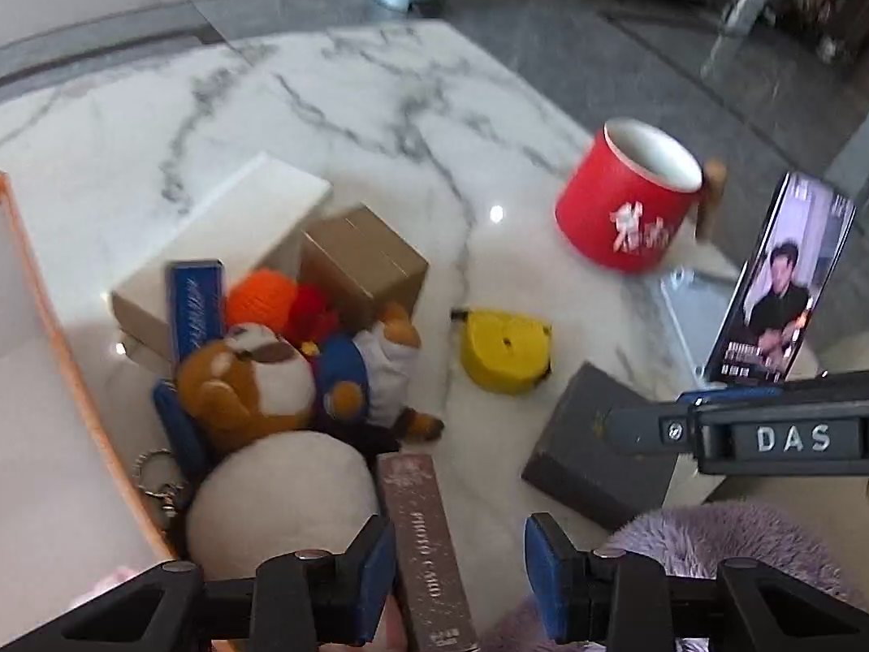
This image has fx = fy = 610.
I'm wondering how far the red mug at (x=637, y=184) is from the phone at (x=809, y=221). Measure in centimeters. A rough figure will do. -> The distance is about 12 cm.
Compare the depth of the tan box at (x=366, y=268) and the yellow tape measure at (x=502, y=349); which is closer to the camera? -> The tan box is the nearer one.
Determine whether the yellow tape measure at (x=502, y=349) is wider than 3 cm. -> Yes
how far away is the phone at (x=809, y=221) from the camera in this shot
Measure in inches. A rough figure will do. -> Roughly 13 in.
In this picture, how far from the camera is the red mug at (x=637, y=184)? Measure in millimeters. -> 388 mm, roughly.
